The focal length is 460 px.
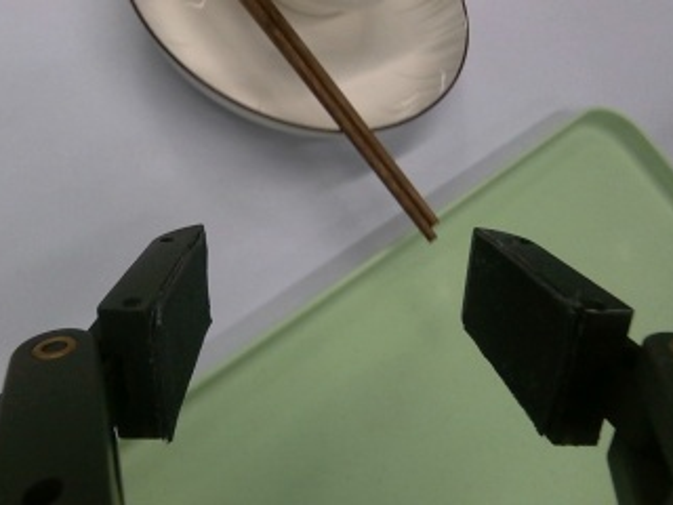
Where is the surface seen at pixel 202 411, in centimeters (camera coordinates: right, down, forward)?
(-5.1, 6.1, 17.0)

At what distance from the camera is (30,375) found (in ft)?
0.20

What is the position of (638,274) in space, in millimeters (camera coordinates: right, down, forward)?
(175, 13, 283)

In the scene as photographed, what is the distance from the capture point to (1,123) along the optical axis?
182 millimetres

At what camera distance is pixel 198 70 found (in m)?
0.21

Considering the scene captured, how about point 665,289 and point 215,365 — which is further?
point 665,289

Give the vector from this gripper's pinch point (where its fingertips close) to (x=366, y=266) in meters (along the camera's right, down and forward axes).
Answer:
(0.015, -0.001, 0.092)

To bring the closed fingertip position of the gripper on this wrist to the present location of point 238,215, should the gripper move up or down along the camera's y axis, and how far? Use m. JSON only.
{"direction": "up", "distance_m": 0.025}

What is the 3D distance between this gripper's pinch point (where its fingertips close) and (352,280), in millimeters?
96

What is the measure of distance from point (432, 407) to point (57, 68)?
0.23 m

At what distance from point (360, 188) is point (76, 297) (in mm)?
142

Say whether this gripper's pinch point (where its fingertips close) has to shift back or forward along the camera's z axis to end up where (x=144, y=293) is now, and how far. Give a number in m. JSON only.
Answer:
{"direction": "back", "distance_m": 0.041}

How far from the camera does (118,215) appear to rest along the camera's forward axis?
0.19m

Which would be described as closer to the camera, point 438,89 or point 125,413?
point 125,413

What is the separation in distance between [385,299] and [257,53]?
140mm

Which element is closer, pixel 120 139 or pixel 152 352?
pixel 152 352

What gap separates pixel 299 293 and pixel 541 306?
0.446ft

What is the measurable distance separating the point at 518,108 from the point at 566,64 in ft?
0.22

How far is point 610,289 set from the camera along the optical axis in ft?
0.89

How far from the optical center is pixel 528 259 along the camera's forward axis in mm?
90

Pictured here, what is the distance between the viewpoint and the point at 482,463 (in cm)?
20.8

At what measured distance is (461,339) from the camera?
0.735 feet

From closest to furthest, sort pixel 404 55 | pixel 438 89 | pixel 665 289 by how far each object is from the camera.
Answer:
pixel 438 89, pixel 404 55, pixel 665 289

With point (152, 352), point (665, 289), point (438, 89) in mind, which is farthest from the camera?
point (665, 289)

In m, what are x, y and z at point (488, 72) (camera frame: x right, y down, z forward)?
(0.096, -0.114, 0.300)

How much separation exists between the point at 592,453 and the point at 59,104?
29.8cm

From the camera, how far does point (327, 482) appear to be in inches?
7.08
